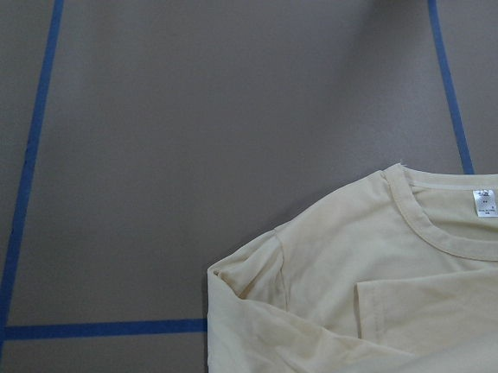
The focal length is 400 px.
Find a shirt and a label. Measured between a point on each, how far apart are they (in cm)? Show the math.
Shirt: at (389, 301), depth ~ 32.8 cm
Label: at (485, 199), depth ~ 36.7 cm
Difference in the image plane ~ 13.0 cm
Depth difference = 36.7 - 32.8 = 3.9 cm
Straight-line distance = sqrt(difference in the image plane**2 + depth difference**2) = sqrt(13.0**2 + 3.9**2) = 13.6 cm
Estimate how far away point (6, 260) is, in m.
0.322
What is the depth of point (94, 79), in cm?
38.4
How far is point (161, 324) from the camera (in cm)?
31.4
